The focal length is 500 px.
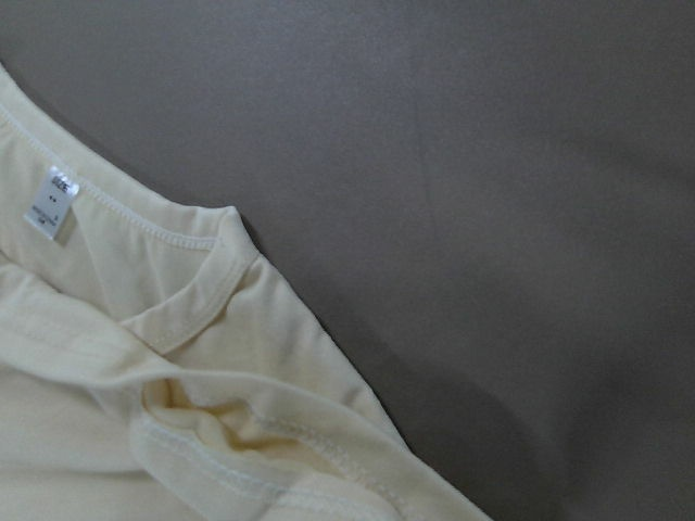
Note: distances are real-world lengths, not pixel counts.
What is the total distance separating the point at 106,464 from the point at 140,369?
5.1 centimetres

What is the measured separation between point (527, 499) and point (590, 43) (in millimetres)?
143

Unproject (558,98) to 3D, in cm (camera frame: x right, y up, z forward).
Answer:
(6.6, 5.1, 15.8)

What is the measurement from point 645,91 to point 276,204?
4.92 inches

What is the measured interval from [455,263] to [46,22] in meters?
0.21

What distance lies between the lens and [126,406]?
0.19m

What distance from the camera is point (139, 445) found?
0.18 metres

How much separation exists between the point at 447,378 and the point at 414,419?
1.8 centimetres

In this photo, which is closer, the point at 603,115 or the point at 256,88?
the point at 603,115

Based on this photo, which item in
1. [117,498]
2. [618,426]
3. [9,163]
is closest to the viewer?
[618,426]

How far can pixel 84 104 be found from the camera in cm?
21.5

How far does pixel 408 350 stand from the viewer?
16.8 centimetres

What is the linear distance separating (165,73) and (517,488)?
0.20 metres

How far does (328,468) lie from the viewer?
0.17 m

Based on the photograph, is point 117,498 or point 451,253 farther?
point 117,498

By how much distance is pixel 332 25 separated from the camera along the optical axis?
182 millimetres

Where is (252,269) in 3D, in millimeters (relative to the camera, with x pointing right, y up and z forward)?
(-35, -4, 183)

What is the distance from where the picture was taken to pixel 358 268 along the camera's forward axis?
175mm

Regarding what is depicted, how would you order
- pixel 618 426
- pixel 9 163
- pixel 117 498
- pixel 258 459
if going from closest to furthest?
1. pixel 618 426
2. pixel 258 459
3. pixel 117 498
4. pixel 9 163

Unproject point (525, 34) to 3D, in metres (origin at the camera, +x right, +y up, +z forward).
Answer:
(0.057, 0.073, 0.162)

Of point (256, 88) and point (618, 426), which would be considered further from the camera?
point (256, 88)

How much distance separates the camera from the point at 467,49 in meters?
0.17

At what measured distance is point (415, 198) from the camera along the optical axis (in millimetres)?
170
